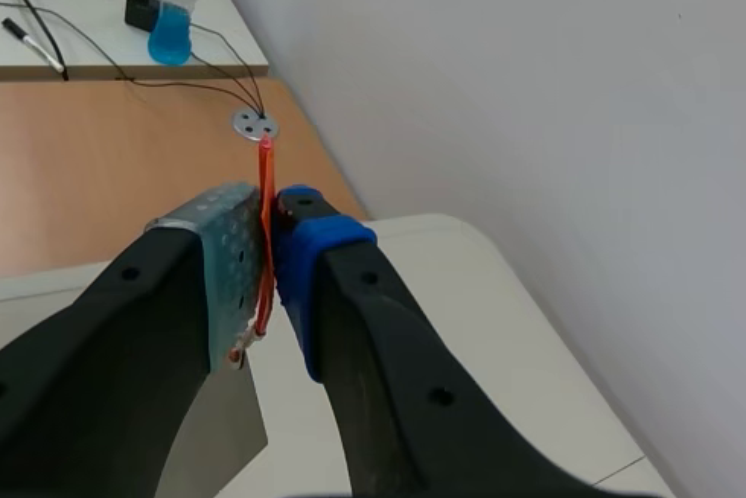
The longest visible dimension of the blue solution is 9.4 centimeters.
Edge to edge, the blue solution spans 6.2 centimeters.
